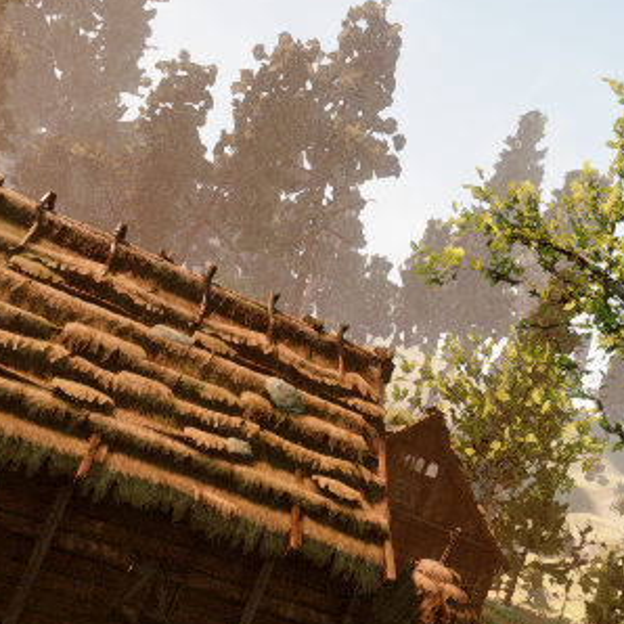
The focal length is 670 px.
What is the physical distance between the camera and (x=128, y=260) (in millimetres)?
15576

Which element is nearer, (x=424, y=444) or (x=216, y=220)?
(x=424, y=444)

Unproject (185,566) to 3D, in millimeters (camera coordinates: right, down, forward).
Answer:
(-2366, 4747, 12137)

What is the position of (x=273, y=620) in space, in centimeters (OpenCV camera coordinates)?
(-76, 599, 1258)

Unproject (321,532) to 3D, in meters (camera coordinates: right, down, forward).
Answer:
(0.17, 4.30, 12.70)

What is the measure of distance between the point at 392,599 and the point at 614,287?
27.7ft

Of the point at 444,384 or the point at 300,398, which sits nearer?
the point at 300,398

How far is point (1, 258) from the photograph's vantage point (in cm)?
1382

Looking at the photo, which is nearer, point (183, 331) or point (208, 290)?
point (183, 331)

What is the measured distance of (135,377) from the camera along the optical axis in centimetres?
1310

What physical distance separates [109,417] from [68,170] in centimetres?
6633

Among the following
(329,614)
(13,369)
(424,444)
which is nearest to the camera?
(13,369)

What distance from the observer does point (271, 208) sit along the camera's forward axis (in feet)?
234

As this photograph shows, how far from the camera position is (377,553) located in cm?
1304

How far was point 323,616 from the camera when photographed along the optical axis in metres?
12.9

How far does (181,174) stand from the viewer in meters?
73.8

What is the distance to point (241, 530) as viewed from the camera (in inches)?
475

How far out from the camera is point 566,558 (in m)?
66.6

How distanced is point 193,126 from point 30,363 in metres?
66.6

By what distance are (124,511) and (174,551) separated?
1.19 m

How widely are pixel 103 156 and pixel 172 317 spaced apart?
198 feet

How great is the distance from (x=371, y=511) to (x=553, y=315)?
3887 cm

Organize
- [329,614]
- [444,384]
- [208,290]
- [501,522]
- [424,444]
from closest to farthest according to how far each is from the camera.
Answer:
[329,614]
[208,290]
[424,444]
[444,384]
[501,522]
